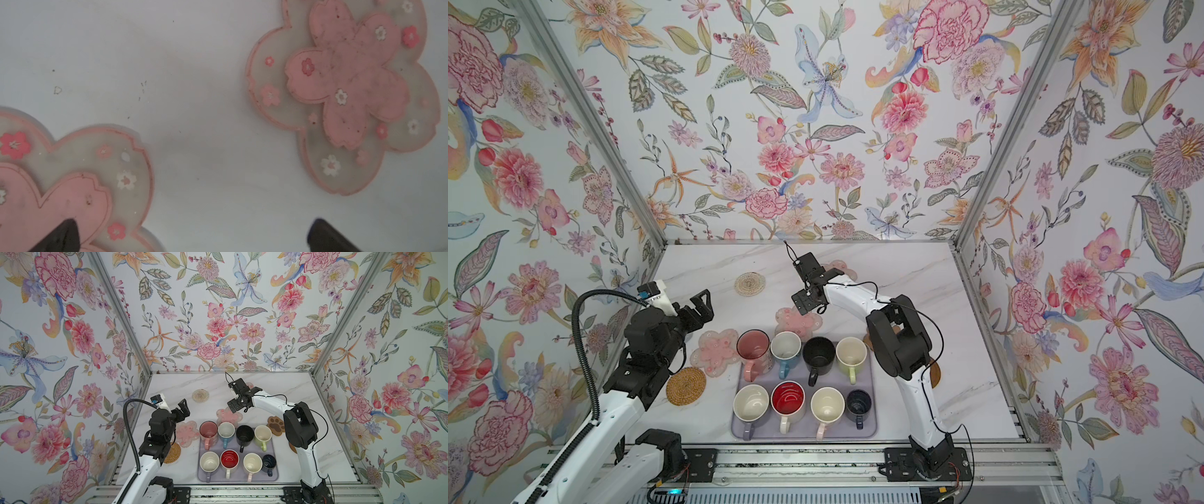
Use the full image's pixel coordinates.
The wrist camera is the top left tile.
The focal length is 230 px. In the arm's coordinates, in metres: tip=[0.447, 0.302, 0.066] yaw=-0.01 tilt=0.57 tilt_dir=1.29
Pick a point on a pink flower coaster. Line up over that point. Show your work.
Pink flower coaster: pixel (21, 216)
Going straight down, the gripper lands at: (175, 194)
Gap right in the image ≈ -0.085 m
Gap up in the image ≈ -0.007 m
Image right, in the arm's axes = (cos(yaw), sin(yaw)) = (cos(-0.01), sin(-0.01)) = (1.000, -0.010)
Image up, in the arm's axes = (-sin(yaw), cos(yaw)) = (0.010, 1.000)
Move = gap right × image right + gap up × image up = -0.085 × (1.000, -0.010) + (-0.007) × (0.010, 1.000) = (-0.085, -0.006) m
Target = tip + move = (0.447, 0.302) + (-0.085, -0.006) = (0.362, 0.296) m
Length of the move = √((-0.085)² + (-0.006)²) = 0.085 m
Lined up before moving (within 0.02 m)? 0.085 ≥ 0.02, so no
